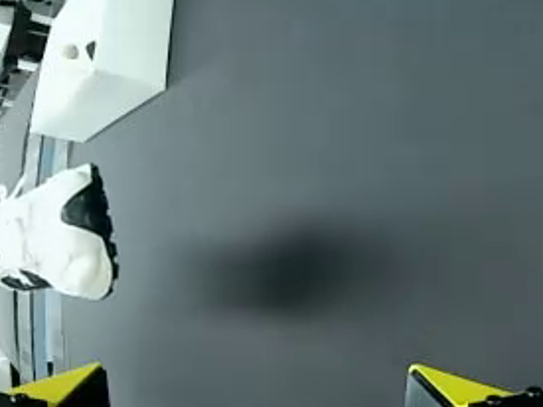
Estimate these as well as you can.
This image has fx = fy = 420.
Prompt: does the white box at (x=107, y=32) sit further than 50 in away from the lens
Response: No.

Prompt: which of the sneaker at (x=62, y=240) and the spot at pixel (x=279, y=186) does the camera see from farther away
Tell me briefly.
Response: That would be the spot at pixel (x=279, y=186).

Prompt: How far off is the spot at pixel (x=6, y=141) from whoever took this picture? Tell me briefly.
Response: Maybe 71.2 in.

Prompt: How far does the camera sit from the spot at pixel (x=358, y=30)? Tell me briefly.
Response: Roughly 16.6 in.

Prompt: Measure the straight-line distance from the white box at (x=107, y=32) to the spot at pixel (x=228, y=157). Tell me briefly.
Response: The distance is about 12.1 in.

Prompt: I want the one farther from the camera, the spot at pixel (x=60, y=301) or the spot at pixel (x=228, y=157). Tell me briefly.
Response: The spot at pixel (x=60, y=301) is the more distant one.

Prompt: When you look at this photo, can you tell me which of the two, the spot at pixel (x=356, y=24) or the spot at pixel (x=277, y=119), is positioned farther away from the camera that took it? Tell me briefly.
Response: It would be the spot at pixel (x=277, y=119).

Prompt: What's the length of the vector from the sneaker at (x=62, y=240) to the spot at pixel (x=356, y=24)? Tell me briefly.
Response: Roughly 14.4 in.

